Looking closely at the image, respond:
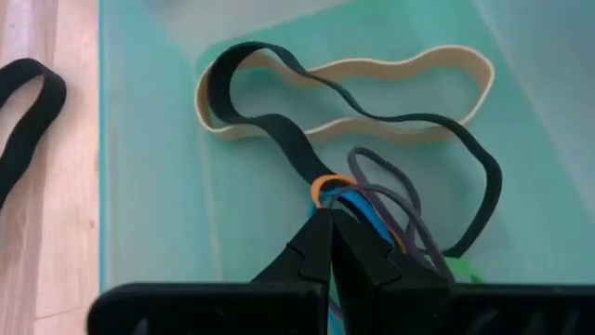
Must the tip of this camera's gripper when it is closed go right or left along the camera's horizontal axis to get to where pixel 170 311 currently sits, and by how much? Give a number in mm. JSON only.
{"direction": "left", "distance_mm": 26}

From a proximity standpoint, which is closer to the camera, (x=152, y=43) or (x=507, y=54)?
(x=507, y=54)

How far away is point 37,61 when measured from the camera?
0.658 ft

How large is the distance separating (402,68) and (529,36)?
67 mm

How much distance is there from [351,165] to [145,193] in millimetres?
114

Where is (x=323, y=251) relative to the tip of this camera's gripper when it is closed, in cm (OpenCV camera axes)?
(-0.5, 0.1, -3.6)

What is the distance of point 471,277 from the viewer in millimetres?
121

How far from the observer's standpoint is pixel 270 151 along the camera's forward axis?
16.1 cm

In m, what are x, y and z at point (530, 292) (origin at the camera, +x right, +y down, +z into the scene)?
(0.027, 0.014, 0.035)

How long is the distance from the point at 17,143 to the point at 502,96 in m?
0.275

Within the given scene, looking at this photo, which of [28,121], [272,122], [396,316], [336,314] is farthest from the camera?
[28,121]

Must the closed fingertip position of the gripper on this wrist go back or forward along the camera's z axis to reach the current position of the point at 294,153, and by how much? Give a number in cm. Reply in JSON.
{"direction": "forward", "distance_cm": 3.6}

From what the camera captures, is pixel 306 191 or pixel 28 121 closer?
pixel 306 191

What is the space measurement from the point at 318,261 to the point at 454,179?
0.099 metres

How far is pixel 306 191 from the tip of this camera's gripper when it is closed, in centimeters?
4.3

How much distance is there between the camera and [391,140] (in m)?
0.150

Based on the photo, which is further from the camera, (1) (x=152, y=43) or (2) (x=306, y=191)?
(1) (x=152, y=43)

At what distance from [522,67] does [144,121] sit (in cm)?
20.9

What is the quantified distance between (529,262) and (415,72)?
0.333 feet

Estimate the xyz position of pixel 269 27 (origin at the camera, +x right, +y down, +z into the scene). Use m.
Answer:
(-0.019, -0.089, 0.187)

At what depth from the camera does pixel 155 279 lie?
150 mm

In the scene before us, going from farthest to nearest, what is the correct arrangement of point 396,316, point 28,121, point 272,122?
point 28,121
point 272,122
point 396,316

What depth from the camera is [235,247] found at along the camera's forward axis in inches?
5.84

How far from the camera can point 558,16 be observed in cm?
15.5

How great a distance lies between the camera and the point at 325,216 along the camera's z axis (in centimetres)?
9.9

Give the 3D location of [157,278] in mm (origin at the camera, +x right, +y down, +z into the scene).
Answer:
(-71, 54, 150)

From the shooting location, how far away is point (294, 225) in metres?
0.146
